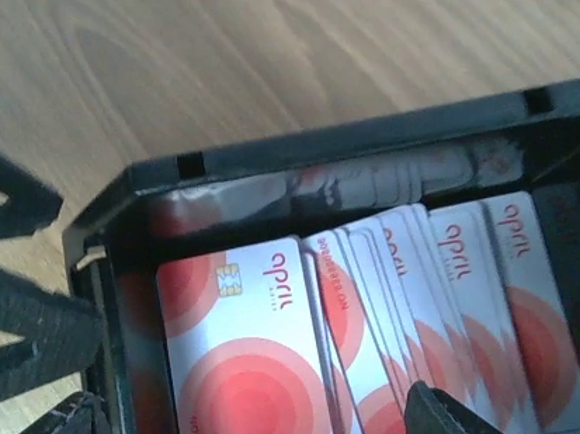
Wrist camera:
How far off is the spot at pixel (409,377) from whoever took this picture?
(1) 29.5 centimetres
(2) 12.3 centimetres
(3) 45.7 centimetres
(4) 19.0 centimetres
(4)
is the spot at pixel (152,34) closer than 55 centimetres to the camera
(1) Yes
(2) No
(1)
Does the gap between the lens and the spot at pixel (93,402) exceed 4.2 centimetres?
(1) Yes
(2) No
(1)
